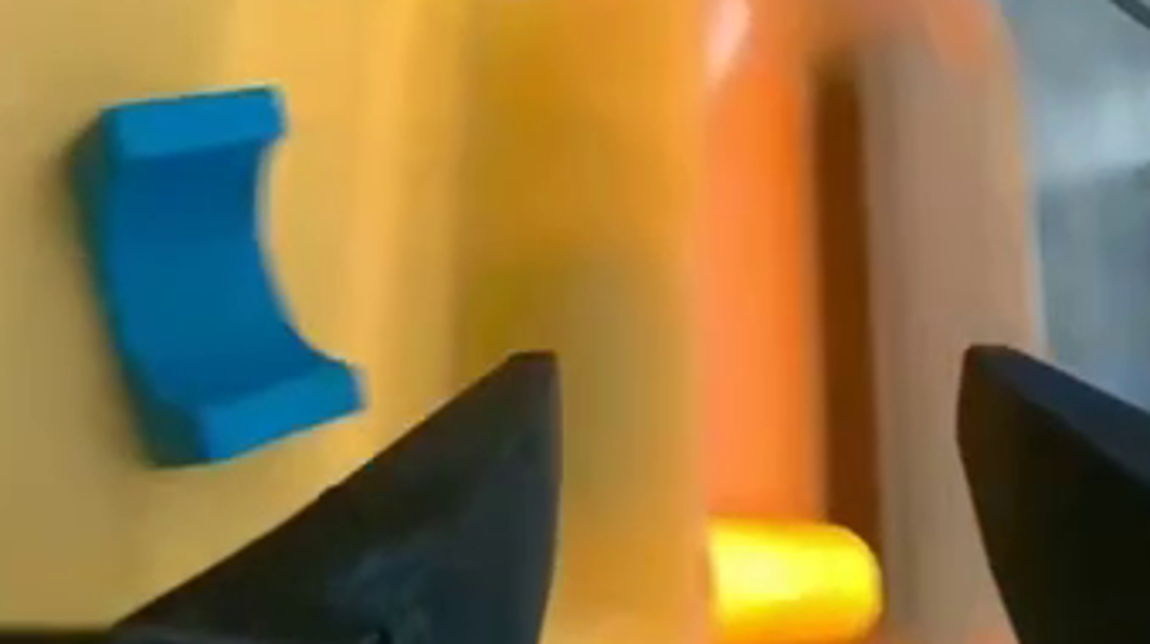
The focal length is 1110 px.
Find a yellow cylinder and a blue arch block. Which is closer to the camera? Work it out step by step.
Yellow cylinder: pixel (792, 577), depth ≈ 25.9 cm
Blue arch block: pixel (208, 272), depth ≈ 19.7 cm
Depths: 19.7 < 25.9
Closer: blue arch block
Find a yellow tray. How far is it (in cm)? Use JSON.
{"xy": [239, 62], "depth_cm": 22.6}
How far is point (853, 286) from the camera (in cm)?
33.3
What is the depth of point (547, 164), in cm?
24.1
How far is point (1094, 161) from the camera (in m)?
2.524
